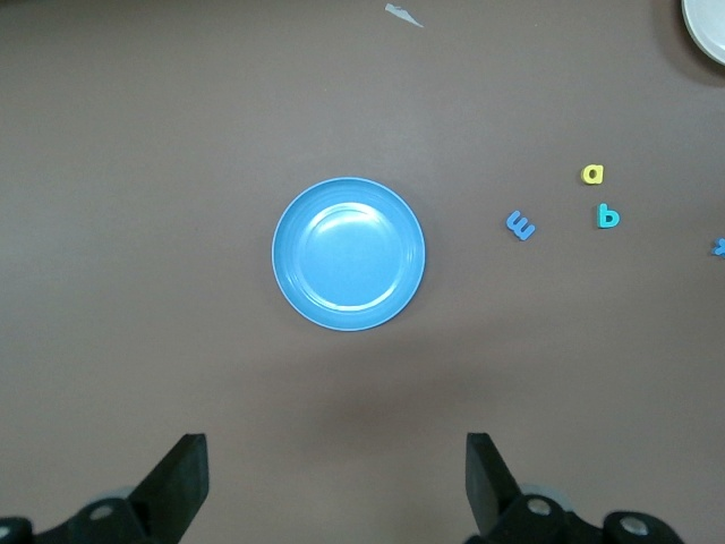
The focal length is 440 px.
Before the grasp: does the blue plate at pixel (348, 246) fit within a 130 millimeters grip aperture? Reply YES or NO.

NO

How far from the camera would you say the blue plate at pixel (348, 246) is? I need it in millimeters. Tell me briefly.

Around 582 millimeters.

